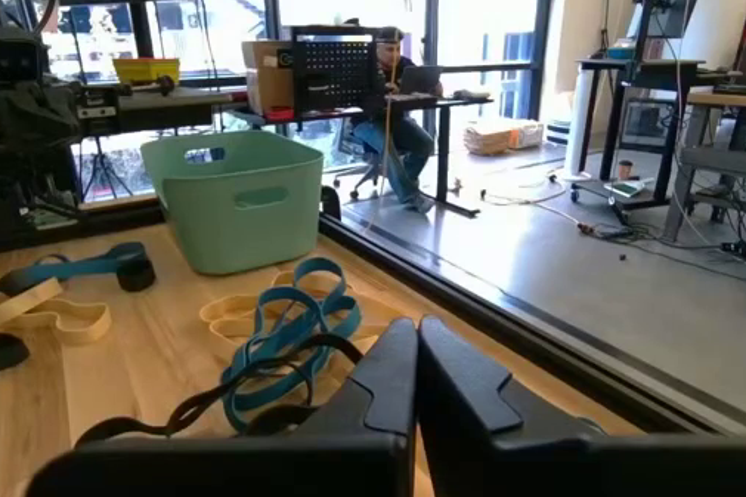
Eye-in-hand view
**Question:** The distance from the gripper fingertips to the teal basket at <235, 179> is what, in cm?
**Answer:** 41.4cm

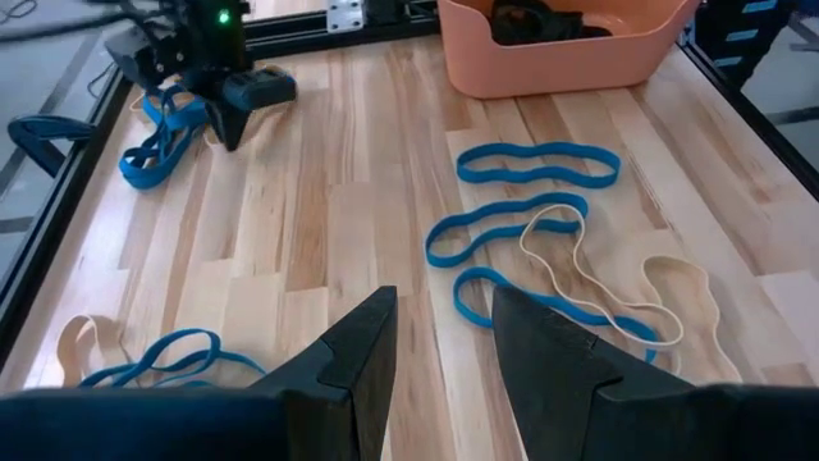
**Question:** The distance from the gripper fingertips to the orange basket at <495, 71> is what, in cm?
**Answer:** 39.2cm

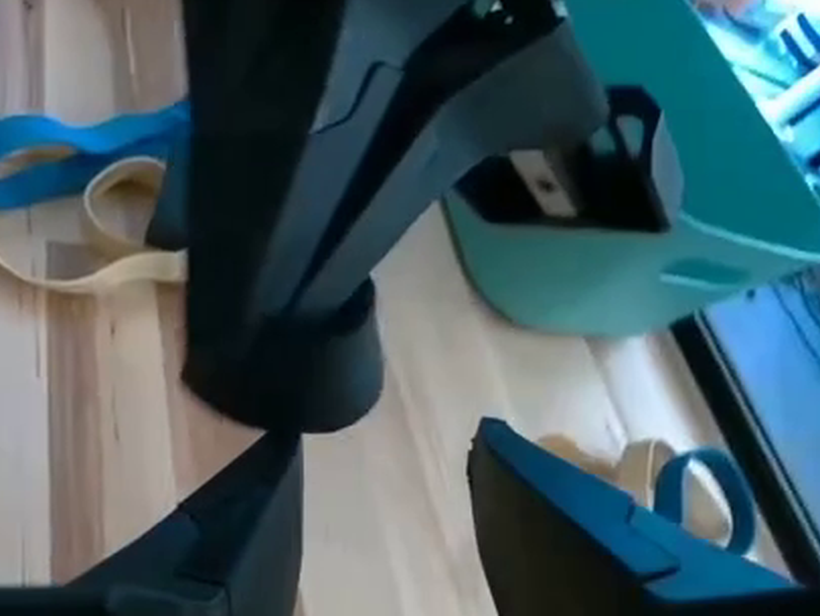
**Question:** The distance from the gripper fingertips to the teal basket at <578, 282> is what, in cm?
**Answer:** 25.7cm

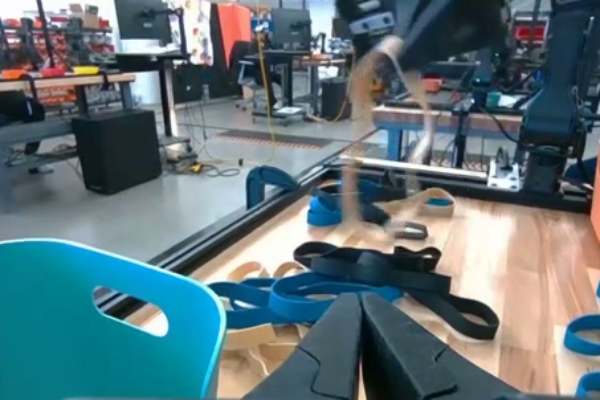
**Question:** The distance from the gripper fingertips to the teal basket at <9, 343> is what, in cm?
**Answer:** 26.2cm

